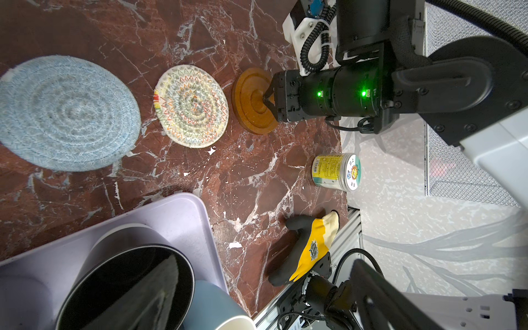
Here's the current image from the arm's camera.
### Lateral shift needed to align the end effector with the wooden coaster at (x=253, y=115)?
Left: 1.3 centimeters.

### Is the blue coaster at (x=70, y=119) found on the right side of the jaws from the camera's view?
Nope.

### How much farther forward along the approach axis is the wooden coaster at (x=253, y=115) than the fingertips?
Approx. 27.0 centimeters.

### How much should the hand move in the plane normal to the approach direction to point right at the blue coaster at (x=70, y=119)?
Left: 19.1 centimeters, up: 4.2 centimeters.

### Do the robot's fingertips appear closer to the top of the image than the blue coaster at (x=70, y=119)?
Nope.

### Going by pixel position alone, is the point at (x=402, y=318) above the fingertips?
Nope.

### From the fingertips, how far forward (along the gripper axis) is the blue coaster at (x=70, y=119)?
Approx. 12.5 centimeters.

